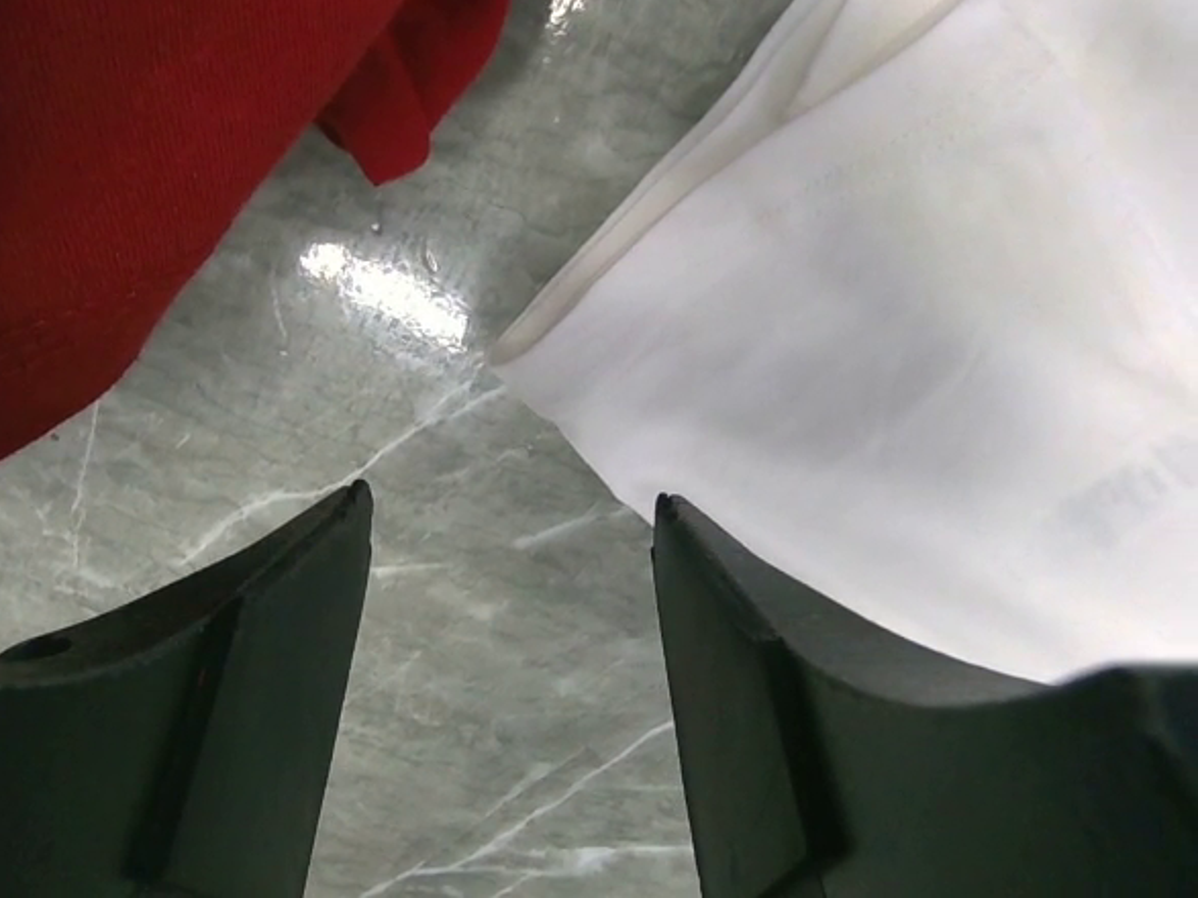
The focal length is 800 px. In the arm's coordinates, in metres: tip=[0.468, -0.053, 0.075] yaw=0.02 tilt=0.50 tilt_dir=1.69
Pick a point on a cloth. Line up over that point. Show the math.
Cloth: pixel (215, 56)
Where the gripper would land: (533, 392)
Error right in the image ≈ -0.031 m
Error up in the image ≈ 0.076 m
Image right, in the arm's axes = (cos(yaw), sin(yaw)) = (cos(0.02), sin(0.02)) = (1.000, 0.020)
Image up, in the arm's axes = (-sin(yaw), cos(yaw)) = (-0.020, 1.000)
Move = error right × image right + error up × image up = -0.031 × (1.000, 0.020) + 0.076 × (-0.020, 1.000) = (-0.033, 0.075) m
New position = tip + move = (0.468, -0.053) + (-0.033, 0.075) = (0.435, 0.022) m
Length of the move = √((-0.033)² + 0.075²) = 0.082 m
Lined up to begin with (within 0.02 m)? 0.082 ≥ 0.02, so no
